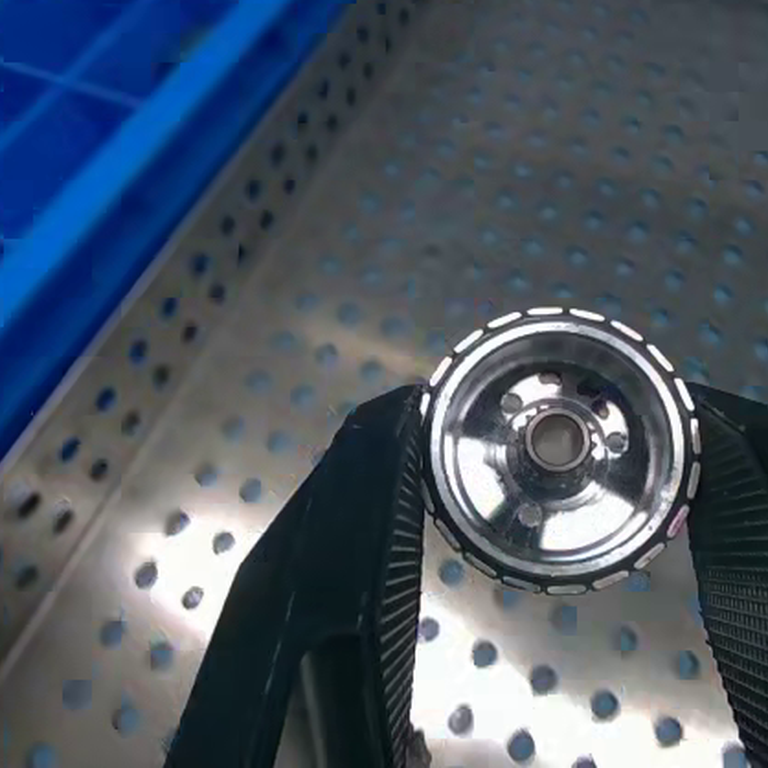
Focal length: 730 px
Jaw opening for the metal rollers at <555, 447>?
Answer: 3.3 centimeters
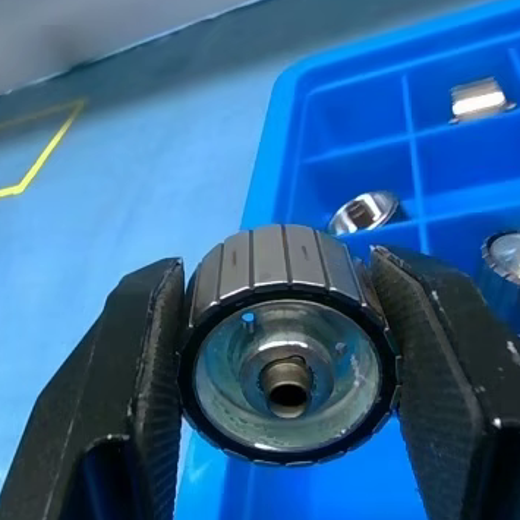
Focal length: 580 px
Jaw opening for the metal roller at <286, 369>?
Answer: 3.0 centimeters
